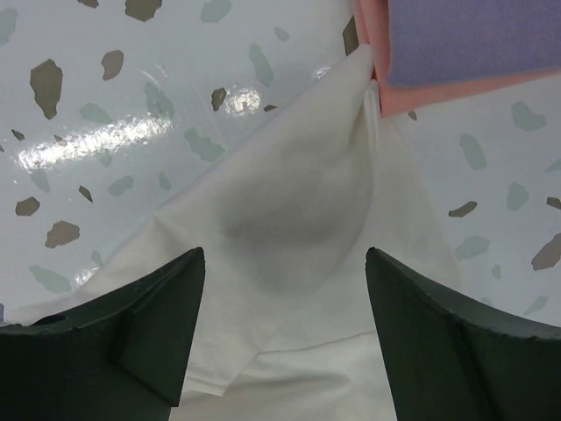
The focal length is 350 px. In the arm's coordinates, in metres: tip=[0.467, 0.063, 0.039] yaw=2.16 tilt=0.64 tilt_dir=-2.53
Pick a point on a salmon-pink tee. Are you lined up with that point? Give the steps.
Salmon-pink tee: pixel (386, 88)
Going straight down, the gripper lands at: (285, 239)
Error right in the image ~ 0.038 m
Error up in the image ~ 0.069 m
Image right, in the arm's axes = (cos(yaw), sin(yaw)) = (cos(2.16), sin(2.16)) = (-0.556, 0.831)
Image up, in the arm's axes = (-sin(yaw), cos(yaw)) = (-0.831, -0.556)
Move = error right * image right + error up * image up = 0.038 * (-0.556, 0.831) + 0.069 * (-0.831, -0.556) = (-0.078, -0.007) m
New position = tip + move = (0.467, 0.063) + (-0.078, -0.007) = (0.389, 0.056) m
Distance to move = sqrt((-0.078)**2 + (-0.007)**2) = 0.078 m
Lined up (within 0.02 m)? 0.078 >= 0.02, so no
